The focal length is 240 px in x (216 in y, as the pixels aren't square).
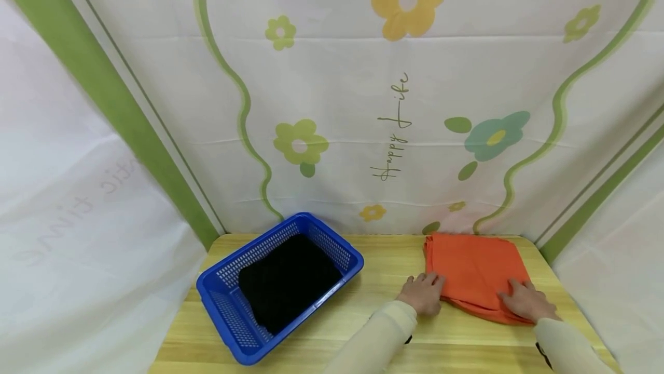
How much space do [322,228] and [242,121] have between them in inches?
14.94

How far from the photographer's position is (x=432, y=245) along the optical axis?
0.701 m

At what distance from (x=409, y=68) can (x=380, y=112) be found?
0.095m

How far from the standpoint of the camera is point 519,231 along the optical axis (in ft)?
2.475

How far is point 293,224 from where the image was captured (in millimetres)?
730

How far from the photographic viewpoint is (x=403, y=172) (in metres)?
0.587

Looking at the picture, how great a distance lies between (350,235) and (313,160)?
1.203 feet

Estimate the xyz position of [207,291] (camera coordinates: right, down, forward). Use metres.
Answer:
(-0.295, 0.271, 0.566)

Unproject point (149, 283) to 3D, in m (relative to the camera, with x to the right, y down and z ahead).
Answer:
(-0.391, 0.227, 0.513)

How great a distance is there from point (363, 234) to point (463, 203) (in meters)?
0.318

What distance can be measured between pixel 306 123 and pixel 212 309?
488 mm

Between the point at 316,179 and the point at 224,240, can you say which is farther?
the point at 224,240

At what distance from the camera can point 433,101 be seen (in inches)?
17.45

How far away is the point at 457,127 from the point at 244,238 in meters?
0.750

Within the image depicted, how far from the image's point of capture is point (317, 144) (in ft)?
1.733

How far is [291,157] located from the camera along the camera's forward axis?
56.0cm

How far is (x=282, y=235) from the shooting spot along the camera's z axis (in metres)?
0.714

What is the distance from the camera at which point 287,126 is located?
1.612 ft

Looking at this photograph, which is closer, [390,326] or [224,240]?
[390,326]

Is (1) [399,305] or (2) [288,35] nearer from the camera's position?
(2) [288,35]

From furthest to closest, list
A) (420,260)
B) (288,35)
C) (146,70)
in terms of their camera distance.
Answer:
(420,260), (146,70), (288,35)

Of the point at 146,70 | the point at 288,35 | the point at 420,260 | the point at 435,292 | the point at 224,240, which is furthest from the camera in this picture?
the point at 224,240

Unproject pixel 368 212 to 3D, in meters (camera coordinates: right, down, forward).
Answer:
(0.108, 0.082, 0.714)
